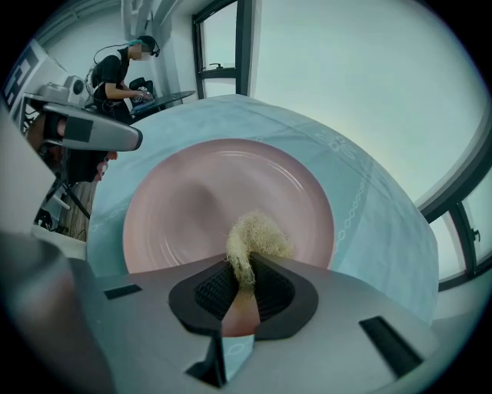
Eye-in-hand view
point [225, 174] camera range (cm): 19.0
the plate located at [223, 200] depth from viewpoint (cm): 16.6
viewer distance to point [212, 164] (cm): 19.6
point [179, 94] distance from lens (cm): 89.9
